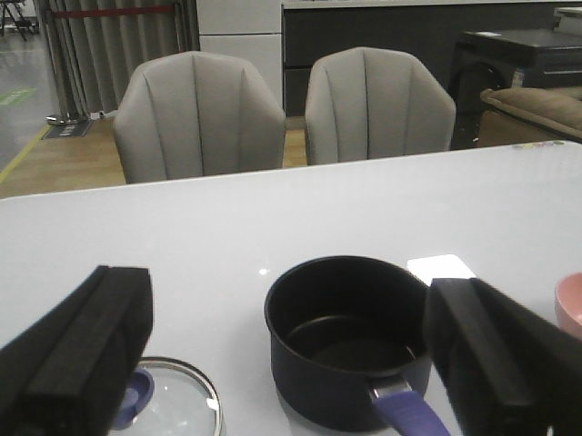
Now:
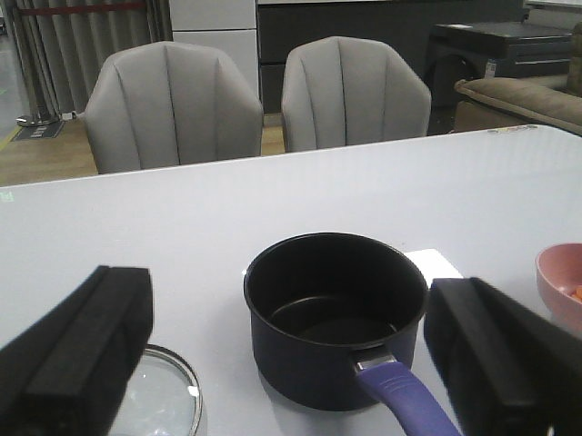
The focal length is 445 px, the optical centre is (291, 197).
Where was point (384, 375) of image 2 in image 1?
[398, 404]
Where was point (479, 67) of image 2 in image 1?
[507, 76]
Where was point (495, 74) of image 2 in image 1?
[522, 84]
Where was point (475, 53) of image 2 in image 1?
[502, 62]
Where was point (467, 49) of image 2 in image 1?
[494, 58]
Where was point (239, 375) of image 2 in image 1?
[258, 392]
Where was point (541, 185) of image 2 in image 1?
[565, 206]
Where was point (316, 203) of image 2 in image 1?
[337, 219]
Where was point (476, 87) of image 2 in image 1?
[502, 97]
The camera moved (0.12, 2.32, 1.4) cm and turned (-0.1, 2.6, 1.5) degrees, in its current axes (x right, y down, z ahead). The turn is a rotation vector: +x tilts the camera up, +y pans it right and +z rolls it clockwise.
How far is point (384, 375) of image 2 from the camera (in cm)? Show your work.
Match in image 1: (398, 404)
Lens distortion: small
Without the rotation = (398, 404) rotated by (0.1, -2.6, -1.5) degrees = (382, 398)
Disparity in y = 398 - 375 = 23 px
Pixels from centre = 398 - 197 = 201 px
Depth = (focal length × move down - pixels from centre × move ahead) / disparity = (445 × 2.32 - 201 × 1.4) / 23 = (1032.4 - 281.4) / 23 = 751 / 23 = 32.7 cm
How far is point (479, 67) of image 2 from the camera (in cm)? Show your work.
Match in image 1: (507, 76)
Lens distortion: small
Without the rotation = (507, 76) rotated by (0.1, -2.6, -1.5) degrees = (480, 72)
Disparity in y = 72 - 67 = 5 px, too small to triangulate
Estimated depth ≈ 205.2 cm
